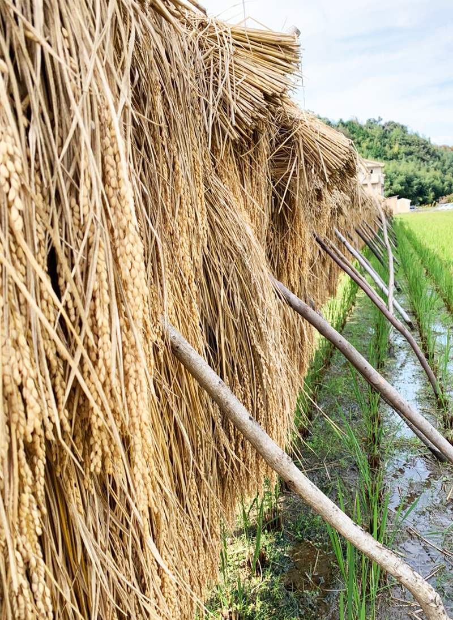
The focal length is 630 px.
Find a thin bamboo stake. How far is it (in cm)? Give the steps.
Location: (388, 316)
Edges: (316, 234), (439, 398)
Apparent span = sqrt((439 - 316)**2 + (398 - 234)**2) = 205 px
True span ~ 110.0 cm
Distance = focal length * true span / apparent span = 630 * 110.0 / 205 = 338.0 cm
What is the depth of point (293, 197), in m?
2.698
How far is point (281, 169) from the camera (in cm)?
262.4
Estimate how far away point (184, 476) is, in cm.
187.3
